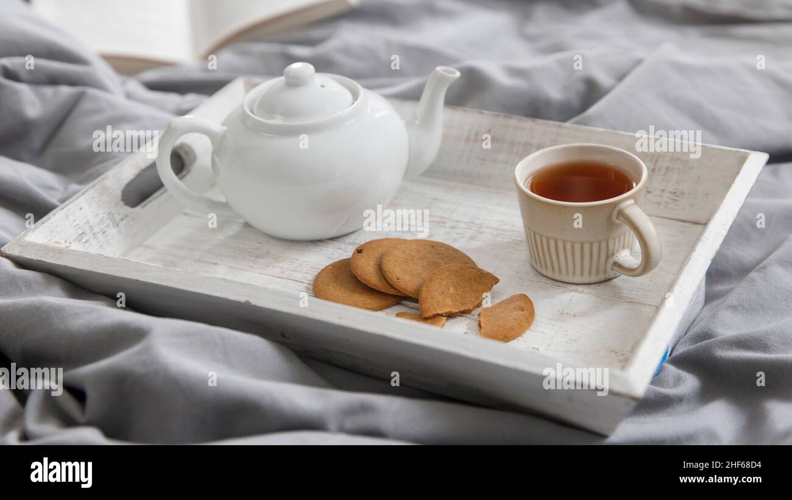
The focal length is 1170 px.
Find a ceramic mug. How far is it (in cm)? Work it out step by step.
Location: (586, 223)
Edge pixels: (520, 161), (647, 272)
Span in pixels = √((647 − 520)² + (272 − 161)²) = 169 px
Real span ≈ 11.9 cm
Depth = focal length × real span / span in pixels = 1170 × 11.9 / 169 = 82.4 cm
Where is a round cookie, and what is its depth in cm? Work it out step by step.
Location: (418, 262)
Edge pixels: (382, 273), (461, 251)
Span in pixels = √((461 − 382)² + (273 − 251)²) = 82 px
Real span ≈ 6.0 cm
Depth = focal length × real span / span in pixels = 1170 × 6.0 / 82 = 85.6 cm
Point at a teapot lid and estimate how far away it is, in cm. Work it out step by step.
Location: (301, 97)
Edge pixels: (255, 102), (350, 92)
Span in pixels = √((350 − 255)² + (102 − 92)²) = 96 px
Real span ≈ 7.0 cm
Depth = focal length × real span / span in pixels = 1170 × 7.0 / 96 = 85.3 cm
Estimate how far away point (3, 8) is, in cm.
109.6
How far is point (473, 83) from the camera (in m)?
1.11
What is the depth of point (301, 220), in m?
0.88
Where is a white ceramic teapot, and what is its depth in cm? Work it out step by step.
Location: (311, 153)
Edge pixels: (161, 179), (442, 126)
Span in pixels = √((442 − 161)² + (179 − 126)²) = 286 px
Real span ≈ 21.3 cm
Depth = focal length × real span / span in pixels = 1170 × 21.3 / 286 = 87.1 cm
